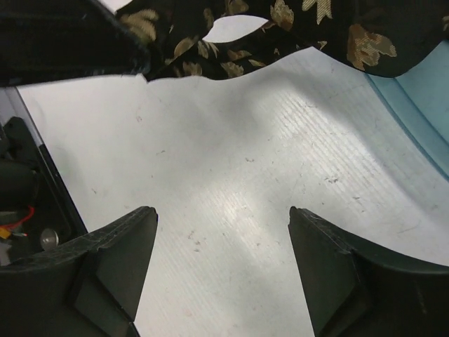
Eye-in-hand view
Q1. Want the fabric near column 381, row 38 closer to the image centre? Push it from which side, left or right?
A1. Right.

Q2. Suppose the teal bin near column 426, row 102 gets nudged to the left in the picture; would it end up more centred?
A2. Yes.

